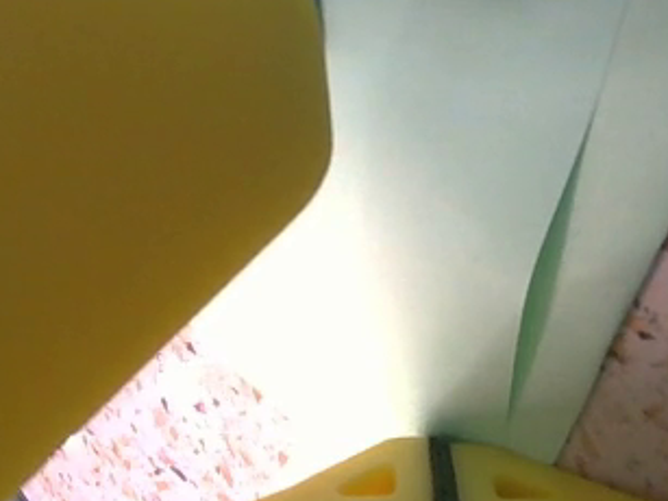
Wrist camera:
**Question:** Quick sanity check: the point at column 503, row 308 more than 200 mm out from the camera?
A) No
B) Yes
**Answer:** A)

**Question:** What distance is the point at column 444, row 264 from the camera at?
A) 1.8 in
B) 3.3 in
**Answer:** B)

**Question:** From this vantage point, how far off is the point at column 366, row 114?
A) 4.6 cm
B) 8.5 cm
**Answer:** B)

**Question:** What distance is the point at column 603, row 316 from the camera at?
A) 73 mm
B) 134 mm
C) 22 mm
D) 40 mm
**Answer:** A)

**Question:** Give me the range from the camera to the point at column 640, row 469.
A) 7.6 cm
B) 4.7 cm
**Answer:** A)

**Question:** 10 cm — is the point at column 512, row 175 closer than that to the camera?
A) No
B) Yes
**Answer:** B)

